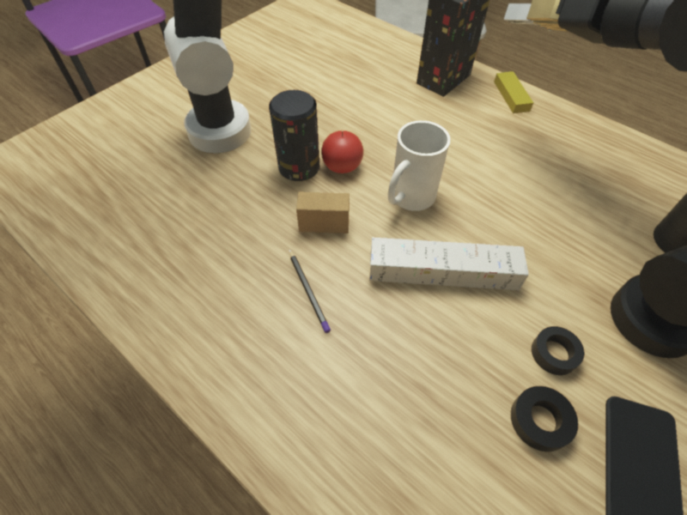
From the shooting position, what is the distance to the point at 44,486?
1.27m

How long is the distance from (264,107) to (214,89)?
16.2 centimetres

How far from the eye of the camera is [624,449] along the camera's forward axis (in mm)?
473

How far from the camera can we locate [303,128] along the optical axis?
621mm

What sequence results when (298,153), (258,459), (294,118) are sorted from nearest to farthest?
(258,459)
(294,118)
(298,153)

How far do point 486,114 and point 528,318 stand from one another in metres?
0.40

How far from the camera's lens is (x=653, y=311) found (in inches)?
20.62

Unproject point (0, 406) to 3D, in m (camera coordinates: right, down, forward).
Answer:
(-1.057, 0.459, 1.401)

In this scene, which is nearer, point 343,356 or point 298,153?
point 343,356

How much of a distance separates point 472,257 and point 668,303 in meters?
0.21

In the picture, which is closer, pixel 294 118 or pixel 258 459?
pixel 258 459

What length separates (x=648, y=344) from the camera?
52.8 centimetres

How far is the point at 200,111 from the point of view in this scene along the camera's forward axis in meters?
0.70

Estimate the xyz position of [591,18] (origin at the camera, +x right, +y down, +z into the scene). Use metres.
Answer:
(0.275, -0.266, 0.505)

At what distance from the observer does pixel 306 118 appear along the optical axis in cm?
61.0

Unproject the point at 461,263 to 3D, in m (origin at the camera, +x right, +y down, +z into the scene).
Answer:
(0.148, 0.008, 0.570)

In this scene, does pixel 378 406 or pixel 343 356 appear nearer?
pixel 378 406

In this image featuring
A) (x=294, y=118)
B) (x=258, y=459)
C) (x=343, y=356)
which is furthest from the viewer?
(x=294, y=118)

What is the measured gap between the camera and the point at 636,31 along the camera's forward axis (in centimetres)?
48.5

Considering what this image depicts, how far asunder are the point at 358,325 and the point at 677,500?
1.194 ft

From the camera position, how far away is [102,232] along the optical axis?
2.119ft

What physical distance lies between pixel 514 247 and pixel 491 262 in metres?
0.04

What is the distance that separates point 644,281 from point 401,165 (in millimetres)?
311
